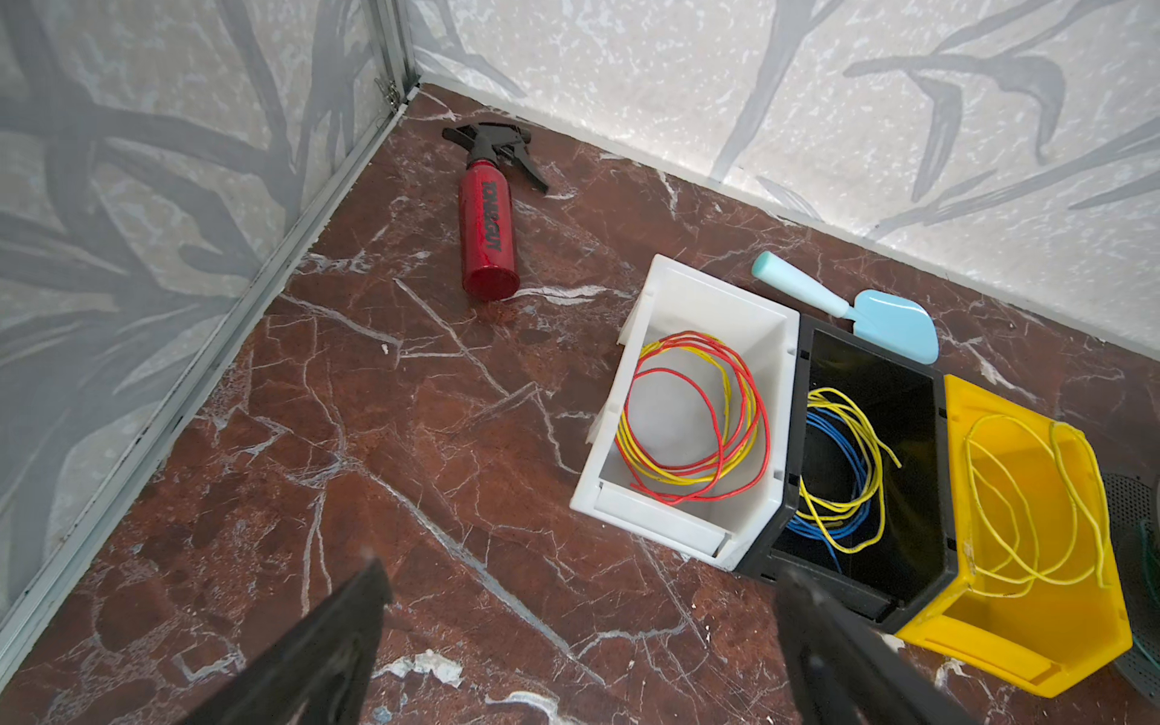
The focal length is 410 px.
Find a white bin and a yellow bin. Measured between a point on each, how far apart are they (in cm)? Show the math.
White bin: at (686, 300), depth ≈ 32.2 cm
Yellow bin: at (1041, 638), depth ≈ 29.6 cm
Gap in the image plane ≈ 34.3 cm
Depth gap = 32.2 − 29.6 = 2.6 cm
Straight-line distance = √(gap in the image plane² + depth gap²) = √(34.3² + 2.6²) = 34.4 cm
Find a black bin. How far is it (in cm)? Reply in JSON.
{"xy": [896, 575], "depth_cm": 28.6}
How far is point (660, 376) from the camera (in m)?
0.356
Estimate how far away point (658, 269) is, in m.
0.308
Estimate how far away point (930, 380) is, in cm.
31.2
